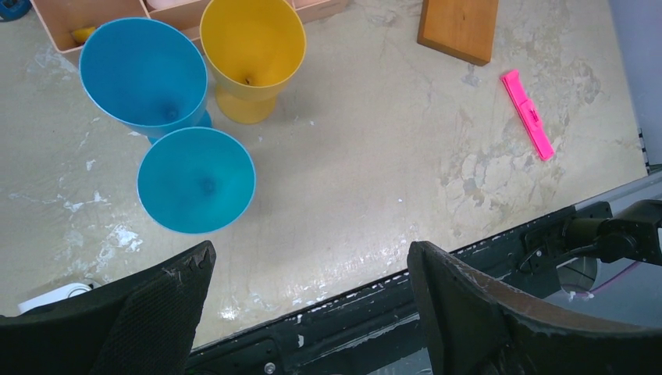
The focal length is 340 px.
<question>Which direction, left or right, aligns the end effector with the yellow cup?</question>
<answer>left</answer>
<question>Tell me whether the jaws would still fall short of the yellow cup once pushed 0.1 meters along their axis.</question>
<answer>yes</answer>
